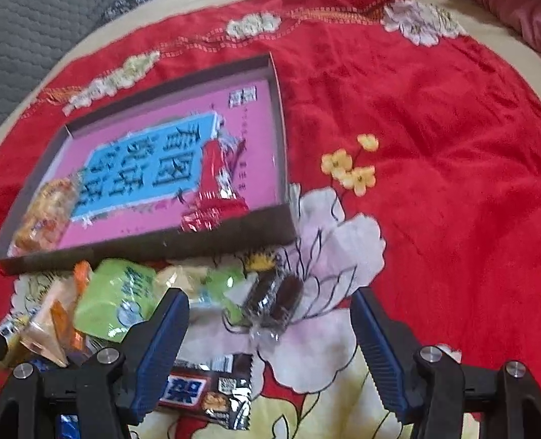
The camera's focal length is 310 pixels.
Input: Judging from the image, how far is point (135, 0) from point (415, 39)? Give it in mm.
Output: Approximately 1194 mm.
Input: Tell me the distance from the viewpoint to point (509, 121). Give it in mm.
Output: Approximately 210 mm.
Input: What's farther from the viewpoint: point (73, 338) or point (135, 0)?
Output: Point (135, 0).
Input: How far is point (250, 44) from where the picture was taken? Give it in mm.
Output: Approximately 391 mm.
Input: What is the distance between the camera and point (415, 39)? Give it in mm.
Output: Approximately 332 mm.
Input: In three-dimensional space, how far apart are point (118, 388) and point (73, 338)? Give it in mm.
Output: Approximately 88 mm.
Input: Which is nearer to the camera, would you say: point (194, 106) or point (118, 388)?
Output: Point (118, 388).
